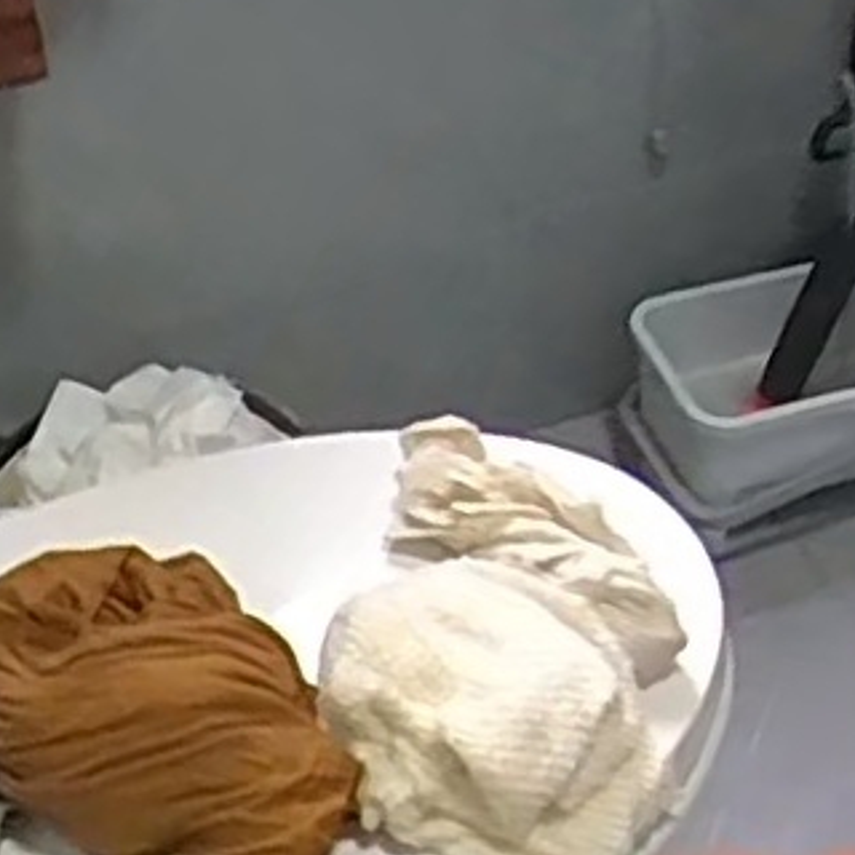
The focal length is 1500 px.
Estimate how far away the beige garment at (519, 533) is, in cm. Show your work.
Opposite edges: (397, 473), (683, 629)
True span ≈ 17.5 cm
Span in pixels = √((683 - 397)² + (629 - 473)²) = 326 px
Depth = focal length · true span / span in pixels = 1500 · 17.5 / 326 = 80.5 cm
